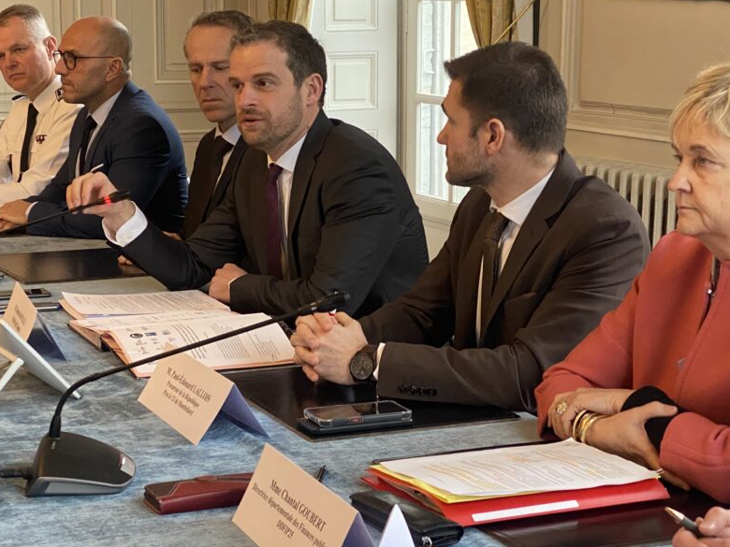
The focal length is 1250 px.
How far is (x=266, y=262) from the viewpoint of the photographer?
3.25 meters

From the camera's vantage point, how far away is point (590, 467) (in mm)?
1603

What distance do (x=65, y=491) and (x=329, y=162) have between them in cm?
162

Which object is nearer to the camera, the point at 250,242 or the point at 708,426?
the point at 708,426

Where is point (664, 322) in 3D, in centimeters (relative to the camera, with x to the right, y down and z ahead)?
(46, 8, 194)

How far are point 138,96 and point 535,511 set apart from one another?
10.1 feet

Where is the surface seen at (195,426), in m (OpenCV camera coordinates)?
(-0.25, 0.22, 1.81)

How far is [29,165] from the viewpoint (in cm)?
476

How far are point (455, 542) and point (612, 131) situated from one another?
3.12m

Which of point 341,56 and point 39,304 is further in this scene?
point 341,56

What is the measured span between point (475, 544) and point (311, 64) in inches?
77.8

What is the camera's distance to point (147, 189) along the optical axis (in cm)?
415

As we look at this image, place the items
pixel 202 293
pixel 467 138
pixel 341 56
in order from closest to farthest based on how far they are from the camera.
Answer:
pixel 467 138
pixel 202 293
pixel 341 56

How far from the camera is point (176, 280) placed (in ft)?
10.2

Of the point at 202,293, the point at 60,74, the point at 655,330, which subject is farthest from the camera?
the point at 60,74

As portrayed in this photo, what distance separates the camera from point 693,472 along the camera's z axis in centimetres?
166

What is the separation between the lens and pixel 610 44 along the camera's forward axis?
4.34 meters

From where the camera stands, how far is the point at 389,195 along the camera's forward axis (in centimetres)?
308

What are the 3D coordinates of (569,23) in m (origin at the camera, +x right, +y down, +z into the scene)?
(0.73, -0.89, 4.51)

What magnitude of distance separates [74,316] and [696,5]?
2.30 metres

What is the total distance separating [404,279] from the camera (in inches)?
127

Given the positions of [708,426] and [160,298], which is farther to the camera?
[160,298]

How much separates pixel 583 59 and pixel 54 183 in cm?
192
